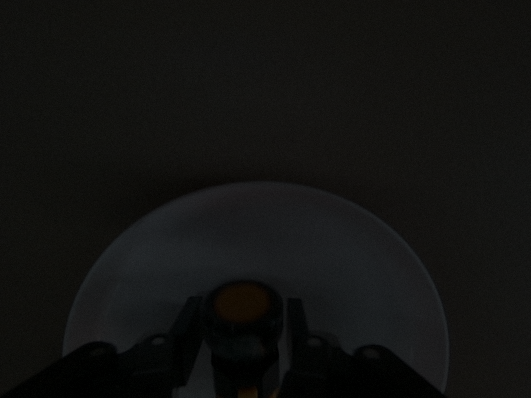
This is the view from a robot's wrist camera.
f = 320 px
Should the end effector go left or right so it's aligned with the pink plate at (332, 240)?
Should be right.
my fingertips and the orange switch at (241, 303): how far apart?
About 1.1 inches.
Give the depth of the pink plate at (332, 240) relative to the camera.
Roughly 6.2 inches.
